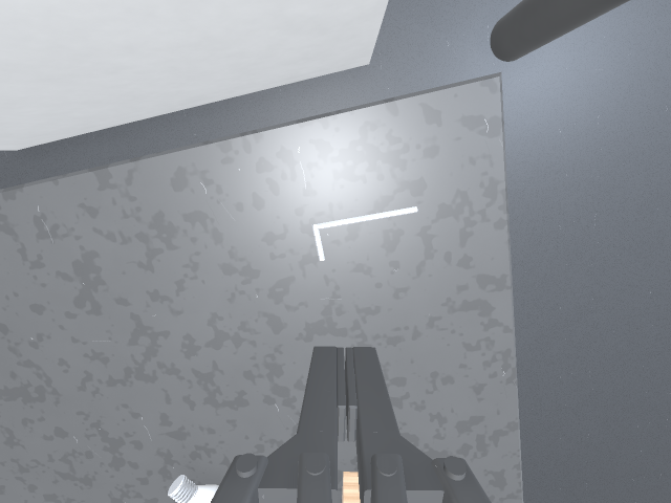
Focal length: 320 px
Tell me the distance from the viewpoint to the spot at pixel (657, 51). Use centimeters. 67.8 cm
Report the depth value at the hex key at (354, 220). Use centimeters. 17.4 cm
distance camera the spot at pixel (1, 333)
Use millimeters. 204 mm
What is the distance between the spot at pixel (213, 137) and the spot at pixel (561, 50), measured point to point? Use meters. 0.793 m
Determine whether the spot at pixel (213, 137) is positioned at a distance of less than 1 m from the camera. yes
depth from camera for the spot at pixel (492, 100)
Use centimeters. 15.7 cm
